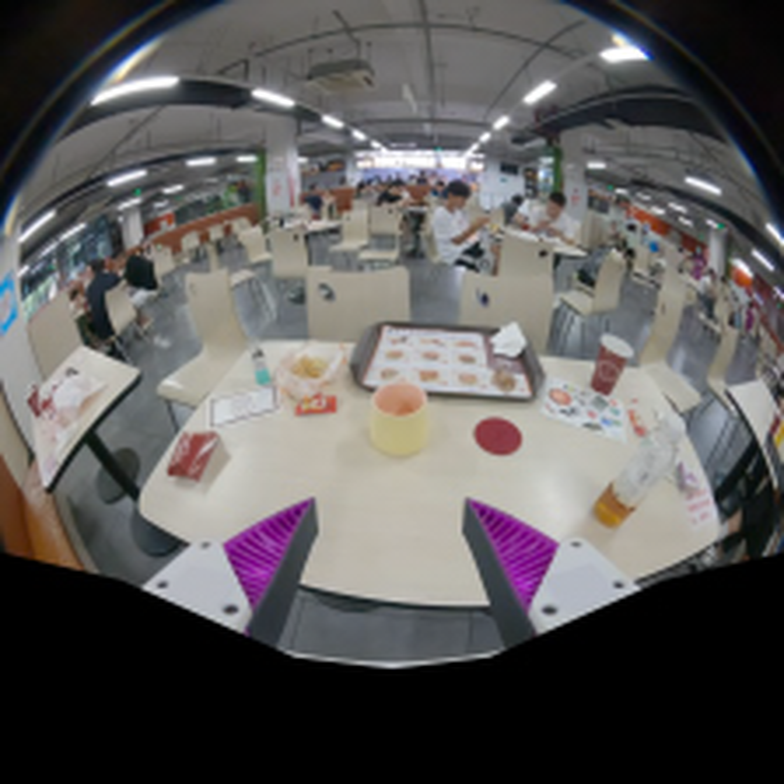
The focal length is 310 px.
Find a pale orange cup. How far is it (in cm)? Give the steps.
Location: (397, 400)
Edges: (400, 383), (400, 453)
Apparent size = 453 − 383 = 70 px
Actual size ≈ 11.6 cm
Depth = focal length × actual size / apparent size = 310 × 11.6 / 70 = 51.4 cm
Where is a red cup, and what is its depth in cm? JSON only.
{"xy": [614, 355], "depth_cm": 53.9}
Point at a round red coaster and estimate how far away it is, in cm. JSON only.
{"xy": [495, 435], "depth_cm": 52.4}
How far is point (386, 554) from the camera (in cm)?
36.4
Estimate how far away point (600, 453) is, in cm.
47.4
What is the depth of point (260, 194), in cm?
558.1
